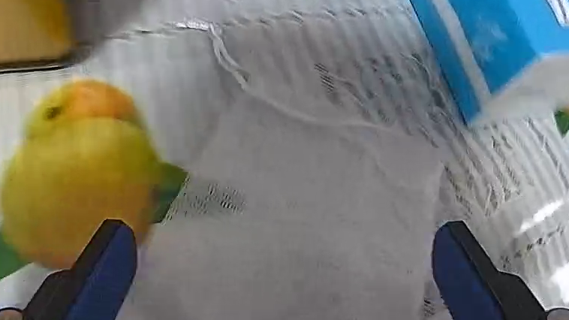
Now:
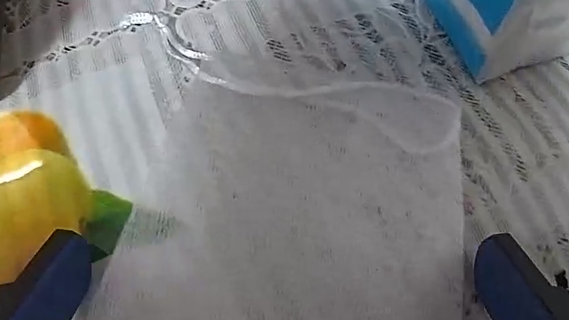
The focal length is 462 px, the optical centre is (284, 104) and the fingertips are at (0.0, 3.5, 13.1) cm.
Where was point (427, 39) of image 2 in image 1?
[434, 86]
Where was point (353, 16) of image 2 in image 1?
[381, 56]
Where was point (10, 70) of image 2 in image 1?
[81, 40]
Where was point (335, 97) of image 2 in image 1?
[350, 130]
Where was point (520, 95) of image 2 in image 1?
[497, 142]
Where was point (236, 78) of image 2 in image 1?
[276, 95]
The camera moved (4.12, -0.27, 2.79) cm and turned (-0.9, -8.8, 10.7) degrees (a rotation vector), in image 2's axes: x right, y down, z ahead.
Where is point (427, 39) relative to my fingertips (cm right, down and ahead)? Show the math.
Same point in image 1: (434, 86)
Lens distortion: small
Without the rotation = (434, 86) rotated by (0.9, 8.8, -10.7) degrees = (510, 41)
Parallax in x = 510 - 427 = 83 px
Pixels from centre = 510 - 284 = 226 px
Depth = (focal length * move right - pixels from centre * move ahead) / parallax = (462 * 4.12 - 226 * 2.79) / 83 = (1903.44 - 630.54) / 83 = 1272.9 / 83 = 15.3 cm
Right of the camera ~ 4.9 cm
Down from the camera ~ -2.3 cm
From the fingertips = (right, down, depth) - fingertips = (4.9, -2.3, 15.3) - (0.0, 3.5, 13.1) = (4.9, -5.8, 2.2) cm
Between the fingers? no
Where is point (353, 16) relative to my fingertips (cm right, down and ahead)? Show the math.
Same point in image 1: (381, 56)
Lens distortion: small
Without the rotation = (381, 56) rotated by (0.9, 8.8, -10.7) degrees = (446, 22)
Parallax in x = 446 - 353 = 93 px
Pixels from centre = 446 - 284 = 162 px
Depth = (focal length * move right - pixels from centre * move ahead) / parallax = (462 * 4.12 - 162 * 2.79) / 93 = (1903.44 - 451.98) / 93 = 1451.46 / 93 = 15.6 cm
Right of the camera = (x - centre x) * depth / focal length = (353 - 284) * 15.6 / 462 = 2.3 cm
Down from the camera = (y - centre y) * depth / focal length = (16 - 104) * 15.6 / 462 = -3.0 cm
From the fingertips = (right, down, depth) - fingertips = (2.3, -3.0, 15.6) - (0.0, 3.5, 13.1) = (2.3, -6.5, 2.5) cm
Between the fingers? no
